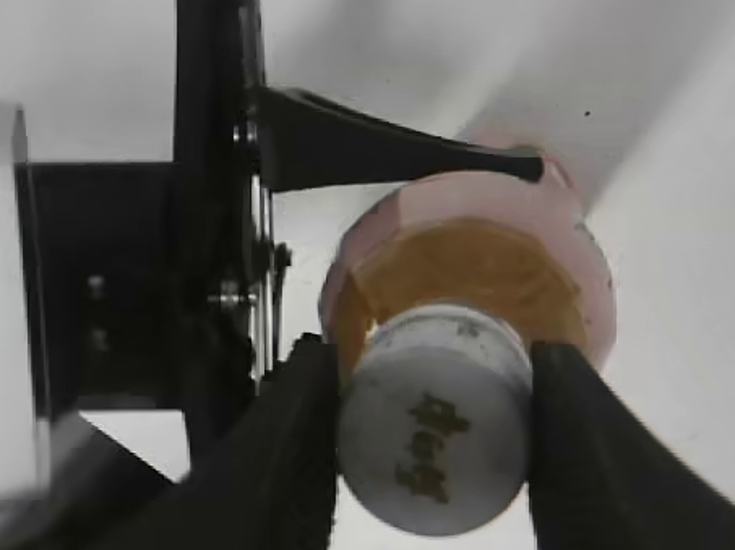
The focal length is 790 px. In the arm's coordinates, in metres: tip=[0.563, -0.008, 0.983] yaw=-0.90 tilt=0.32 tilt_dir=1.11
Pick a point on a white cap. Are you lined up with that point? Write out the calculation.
White cap: pixel (432, 417)
Spot straight below the gripper: (437, 403)
Error right in the image ≈ 0.002 m
Error up in the image ≈ 0.005 m
Image right, in the arm's axes = (cos(yaw), sin(yaw)) = (cos(-0.90), sin(-0.90)) = (0.622, -0.783)
Image up, in the arm's axes = (-sin(yaw), cos(yaw)) = (0.783, 0.622)
Move = error right × image right + error up × image up = 0.002 × (0.622, -0.783) + 0.005 × (0.783, 0.622) = (0.005, 0.002) m
Target = tip + move = (0.563, -0.008) + (0.005, 0.002) = (0.568, -0.006) m
Distance to move = √(0.005² + 0.002²) = 0.005 m
Lined up (within 0.02 m)? 0.005 < 0.02, so yes
